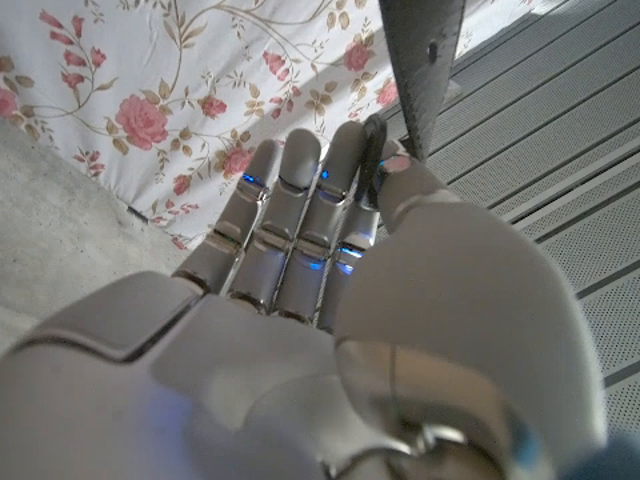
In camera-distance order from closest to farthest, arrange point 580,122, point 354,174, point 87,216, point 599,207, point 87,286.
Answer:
point 354,174 < point 87,286 < point 87,216 < point 599,207 < point 580,122

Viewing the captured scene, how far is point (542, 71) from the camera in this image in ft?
4.936

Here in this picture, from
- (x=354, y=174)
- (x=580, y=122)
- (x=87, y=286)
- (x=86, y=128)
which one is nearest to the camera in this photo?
(x=354, y=174)

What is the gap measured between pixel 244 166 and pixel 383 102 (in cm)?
31.4

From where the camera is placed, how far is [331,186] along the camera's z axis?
129 millimetres

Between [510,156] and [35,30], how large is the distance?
151.1cm

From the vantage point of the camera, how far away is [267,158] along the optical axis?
0.459 ft

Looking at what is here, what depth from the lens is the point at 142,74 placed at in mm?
464

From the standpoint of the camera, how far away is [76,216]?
2.041ft

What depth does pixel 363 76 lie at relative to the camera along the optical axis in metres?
0.564

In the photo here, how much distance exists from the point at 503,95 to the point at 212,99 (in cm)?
152.9

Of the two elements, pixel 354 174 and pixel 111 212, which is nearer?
pixel 354 174

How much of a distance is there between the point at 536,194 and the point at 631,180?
26.1cm

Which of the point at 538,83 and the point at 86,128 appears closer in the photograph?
the point at 86,128

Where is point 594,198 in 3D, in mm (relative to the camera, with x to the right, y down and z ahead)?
(957, -134, 1099)

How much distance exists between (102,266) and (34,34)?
0.395 m

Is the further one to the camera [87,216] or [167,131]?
[87,216]

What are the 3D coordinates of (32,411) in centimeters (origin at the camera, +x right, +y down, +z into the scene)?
(-4.4, 2.4, 4.2)

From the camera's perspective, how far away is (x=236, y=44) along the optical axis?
0.479m

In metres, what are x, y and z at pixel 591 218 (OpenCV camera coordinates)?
(0.922, -0.067, 1.067)

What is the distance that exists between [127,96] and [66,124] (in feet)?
0.365

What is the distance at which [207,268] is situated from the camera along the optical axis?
107mm

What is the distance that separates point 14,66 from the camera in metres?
0.408
